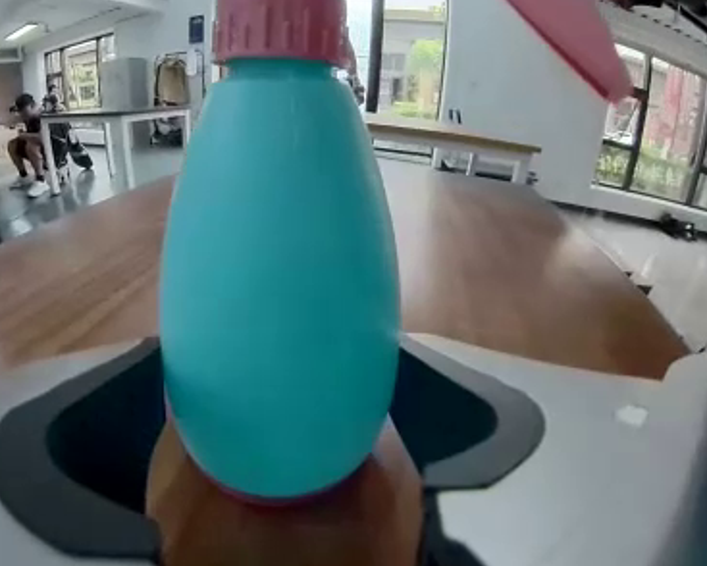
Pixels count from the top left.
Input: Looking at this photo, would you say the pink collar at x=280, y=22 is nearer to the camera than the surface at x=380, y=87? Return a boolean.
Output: true
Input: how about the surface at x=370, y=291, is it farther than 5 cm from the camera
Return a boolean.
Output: true
